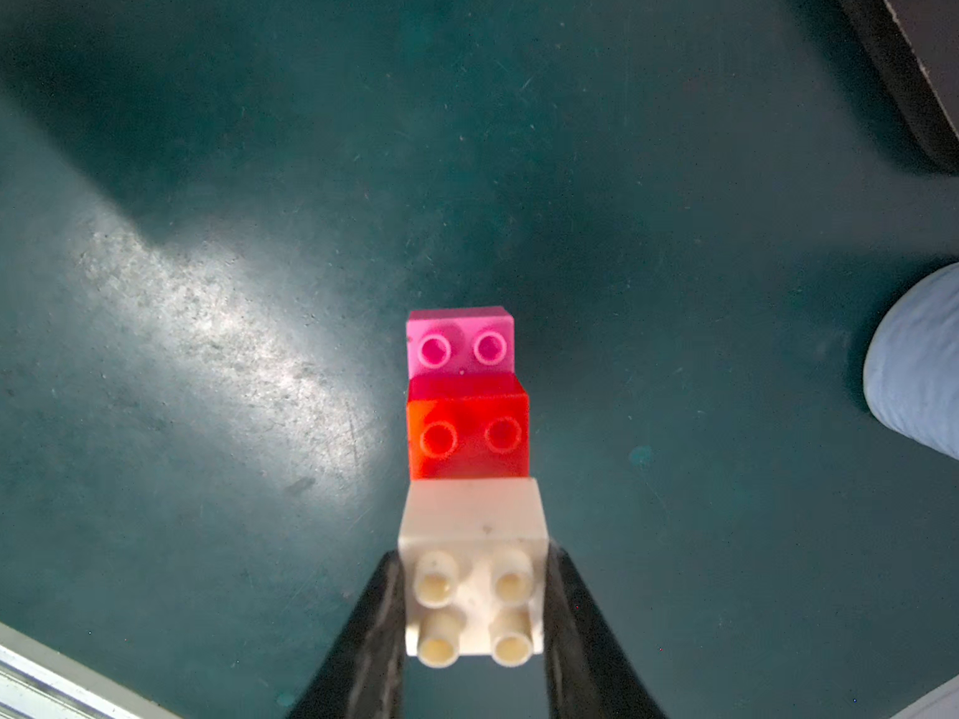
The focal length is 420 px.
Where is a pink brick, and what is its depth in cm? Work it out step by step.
Position in the image: (460, 341)
Edge pixels: (408, 344), (513, 339)
Span in pixels = √((513 − 408)² + (344 − 339)²) = 105 px
True span ≈ 3.0 cm
Depth = focal length × true span ÷ span in pixels = 420 × 3.0 ÷ 105 = 12.0 cm
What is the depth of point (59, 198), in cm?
18.8
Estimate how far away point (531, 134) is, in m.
0.199
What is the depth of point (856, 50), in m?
0.201
